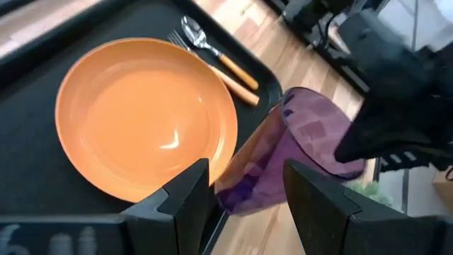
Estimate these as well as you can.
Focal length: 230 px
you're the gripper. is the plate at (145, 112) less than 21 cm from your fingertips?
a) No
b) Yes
a
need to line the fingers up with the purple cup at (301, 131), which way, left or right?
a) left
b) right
b
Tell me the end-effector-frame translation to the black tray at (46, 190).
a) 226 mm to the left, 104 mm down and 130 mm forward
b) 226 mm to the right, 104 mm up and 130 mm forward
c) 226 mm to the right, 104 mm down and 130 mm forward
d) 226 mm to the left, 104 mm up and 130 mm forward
a
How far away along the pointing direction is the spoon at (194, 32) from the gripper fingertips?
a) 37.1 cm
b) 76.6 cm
a
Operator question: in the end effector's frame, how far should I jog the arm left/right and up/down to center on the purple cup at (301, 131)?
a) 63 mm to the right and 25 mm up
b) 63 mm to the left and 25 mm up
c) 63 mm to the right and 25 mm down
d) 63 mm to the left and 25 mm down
c
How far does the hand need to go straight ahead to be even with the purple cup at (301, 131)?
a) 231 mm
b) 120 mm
b
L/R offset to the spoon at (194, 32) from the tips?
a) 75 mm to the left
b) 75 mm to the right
a
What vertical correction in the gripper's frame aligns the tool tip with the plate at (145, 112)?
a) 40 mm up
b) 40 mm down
b
